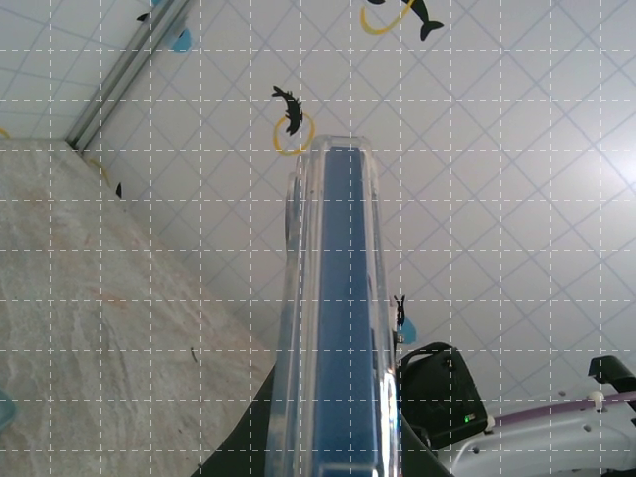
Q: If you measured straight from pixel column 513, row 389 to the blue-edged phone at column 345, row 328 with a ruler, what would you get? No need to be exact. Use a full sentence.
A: The distance of pixel column 513, row 389 from the blue-edged phone at column 345, row 328 is about 793 millimeters.
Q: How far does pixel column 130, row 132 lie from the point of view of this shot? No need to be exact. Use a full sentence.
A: The camera sees pixel column 130, row 132 at a depth of 733 millimeters.
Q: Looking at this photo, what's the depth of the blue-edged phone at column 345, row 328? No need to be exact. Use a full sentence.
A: The camera's distance to the blue-edged phone at column 345, row 328 comes out to 57 millimeters.
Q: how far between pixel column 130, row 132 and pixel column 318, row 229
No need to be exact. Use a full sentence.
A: The real-world distance between pixel column 130, row 132 and pixel column 318, row 229 is approximately 779 millimeters.
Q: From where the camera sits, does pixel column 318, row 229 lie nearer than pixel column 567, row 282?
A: Yes.
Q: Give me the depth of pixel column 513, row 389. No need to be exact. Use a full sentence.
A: The scene depth at pixel column 513, row 389 is 715 millimeters.
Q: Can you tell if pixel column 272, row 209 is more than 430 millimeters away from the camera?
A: Yes.
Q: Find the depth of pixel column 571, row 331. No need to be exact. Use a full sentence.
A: Seen from the camera, pixel column 571, row 331 lies at a depth of 671 millimeters.
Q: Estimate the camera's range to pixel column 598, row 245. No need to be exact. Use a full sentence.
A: The distance between the lens and pixel column 598, row 245 is 631 millimeters.
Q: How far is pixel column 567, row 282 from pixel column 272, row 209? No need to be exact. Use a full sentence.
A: Pixel column 567, row 282 and pixel column 272, row 209 sit about 521 millimeters from each other.
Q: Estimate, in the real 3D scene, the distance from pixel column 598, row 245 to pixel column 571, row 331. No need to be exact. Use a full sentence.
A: A string stretched from pixel column 598, row 245 to pixel column 571, row 331 would measure 155 millimeters.
